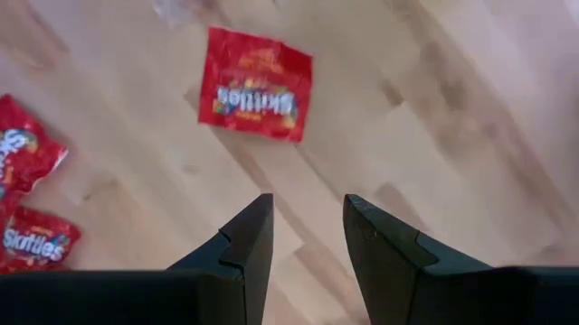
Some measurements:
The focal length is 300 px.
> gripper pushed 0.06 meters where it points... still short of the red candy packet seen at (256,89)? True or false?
true
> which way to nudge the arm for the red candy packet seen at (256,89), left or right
left
